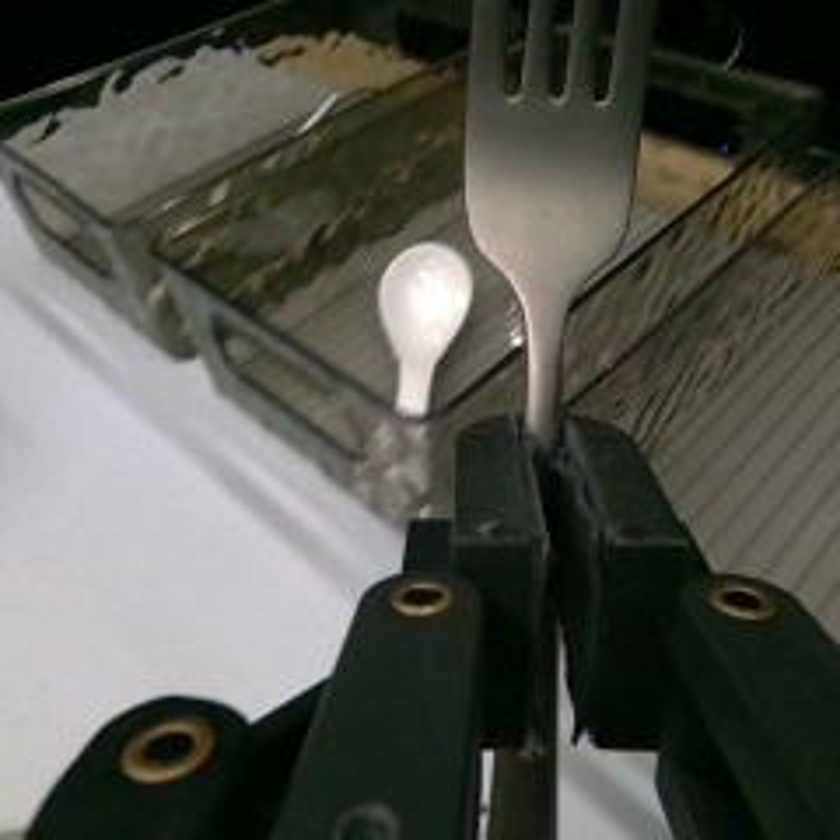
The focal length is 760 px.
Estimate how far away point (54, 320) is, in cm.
39.2
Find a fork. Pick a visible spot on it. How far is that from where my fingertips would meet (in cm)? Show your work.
Where the fingertips would meet: at (521, 464), depth ≈ 11.2 cm
Fork: at (554, 159), depth ≈ 10.2 cm
Forward = object depth - fingertip depth = 10.2 - 11.2 = -1.0 cm
Right of the fingertips ≈ 0.4 cm
Down from the fingertips ≈ -4.2 cm
Distance = sqrt(forward^2 + right^2 + down^2) = sqrt((-1.0)^2 + 0.4^2 + (-4.2)^2) = 4.3 cm
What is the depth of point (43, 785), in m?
0.234
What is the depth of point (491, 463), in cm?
9.0
